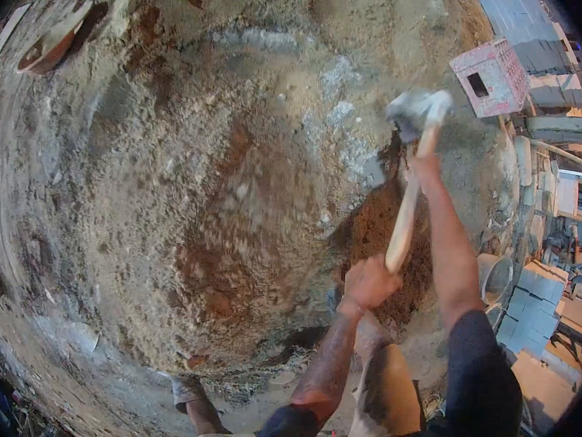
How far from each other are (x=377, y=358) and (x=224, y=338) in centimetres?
31.5

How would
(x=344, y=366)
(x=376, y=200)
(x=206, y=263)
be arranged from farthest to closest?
(x=376, y=200) → (x=206, y=263) → (x=344, y=366)

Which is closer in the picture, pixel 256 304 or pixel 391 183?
pixel 256 304

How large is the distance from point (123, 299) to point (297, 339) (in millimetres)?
669

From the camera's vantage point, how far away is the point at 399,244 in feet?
1.216

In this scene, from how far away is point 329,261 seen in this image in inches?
25.55

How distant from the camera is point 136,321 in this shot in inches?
14.64

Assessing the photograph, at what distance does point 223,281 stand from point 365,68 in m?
0.796

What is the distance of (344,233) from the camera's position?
0.671m

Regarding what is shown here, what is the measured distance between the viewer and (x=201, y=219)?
42.4 cm

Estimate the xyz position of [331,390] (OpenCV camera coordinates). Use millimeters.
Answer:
(66, 266, 270)

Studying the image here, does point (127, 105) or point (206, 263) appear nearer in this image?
point (206, 263)

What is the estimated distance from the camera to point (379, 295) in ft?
1.069

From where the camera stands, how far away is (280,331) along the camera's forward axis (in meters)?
0.588

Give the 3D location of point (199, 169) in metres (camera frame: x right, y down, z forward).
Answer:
(-0.204, -0.111, 0.465)

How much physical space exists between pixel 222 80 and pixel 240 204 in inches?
17.86

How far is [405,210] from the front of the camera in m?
0.404

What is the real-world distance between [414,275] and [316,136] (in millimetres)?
800

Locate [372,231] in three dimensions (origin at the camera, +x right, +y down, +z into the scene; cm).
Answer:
(32.2, 5.3, 85.0)

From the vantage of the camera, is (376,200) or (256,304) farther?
(376,200)

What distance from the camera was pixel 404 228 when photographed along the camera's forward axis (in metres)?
0.381

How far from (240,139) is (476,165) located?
1.112 m

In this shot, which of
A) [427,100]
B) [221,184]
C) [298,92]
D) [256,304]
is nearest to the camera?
[256,304]
